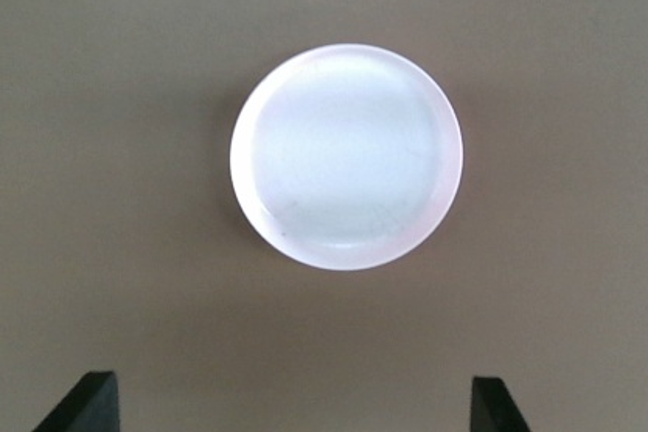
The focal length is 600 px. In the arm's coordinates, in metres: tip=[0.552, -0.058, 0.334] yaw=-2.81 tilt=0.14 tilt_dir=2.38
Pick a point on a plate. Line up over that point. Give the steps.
Plate: at (347, 145)
Going straight down, the gripper lands at: (294, 146)
Gap right in the picture ≈ 0.043 m
Gap up in the picture ≈ 0.000 m
Picture right, in the arm's axes = (cos(yaw), sin(yaw)) = (cos(-2.81), sin(-2.81)) = (-0.946, -0.326)
Picture up, in the arm's axes = (-sin(yaw), cos(yaw)) = (0.326, -0.946)
Move = gap right * picture right + gap up * picture up = 0.043 * (-0.946, -0.326) + 0.000 * (0.326, -0.946) = (-0.041, -0.014) m
Goal = tip + move = (0.552, -0.058) + (-0.041, -0.014) = (0.511, -0.072) m
Distance to move = sqrt((-0.041)^2 + (-0.014)^2) = 0.043 m
Already lined up (within 0.02 m)? 0.043 >= 0.02, so no
